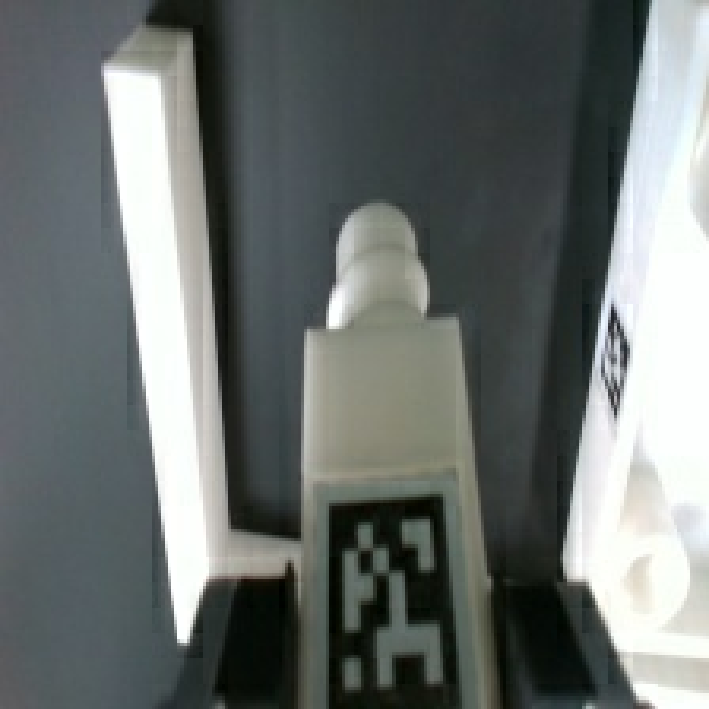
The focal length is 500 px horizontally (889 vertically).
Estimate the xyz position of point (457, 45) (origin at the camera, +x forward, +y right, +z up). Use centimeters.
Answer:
(18.7, 3.7, 6.4)

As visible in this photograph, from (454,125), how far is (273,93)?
7.2 cm

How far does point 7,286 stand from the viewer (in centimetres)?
24.1

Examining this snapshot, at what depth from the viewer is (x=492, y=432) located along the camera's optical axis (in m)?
0.24

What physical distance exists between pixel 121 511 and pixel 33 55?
0.14 metres

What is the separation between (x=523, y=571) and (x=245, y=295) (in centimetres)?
16.6

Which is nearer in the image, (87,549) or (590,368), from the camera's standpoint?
(590,368)

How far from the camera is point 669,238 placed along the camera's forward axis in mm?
174

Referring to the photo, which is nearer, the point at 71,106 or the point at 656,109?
the point at 656,109

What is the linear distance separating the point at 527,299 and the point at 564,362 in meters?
0.03

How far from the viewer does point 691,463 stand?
0.23 meters

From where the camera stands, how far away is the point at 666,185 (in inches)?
6.63

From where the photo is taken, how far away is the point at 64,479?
0.912 ft

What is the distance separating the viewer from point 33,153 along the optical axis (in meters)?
0.22

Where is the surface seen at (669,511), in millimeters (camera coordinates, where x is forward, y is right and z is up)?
(225, 139, -41)

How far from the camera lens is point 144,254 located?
19.8 cm

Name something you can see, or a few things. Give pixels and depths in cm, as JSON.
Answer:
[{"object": "border bar", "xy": [159, 286], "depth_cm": 20.3}]

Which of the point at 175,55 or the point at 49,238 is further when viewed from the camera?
the point at 49,238
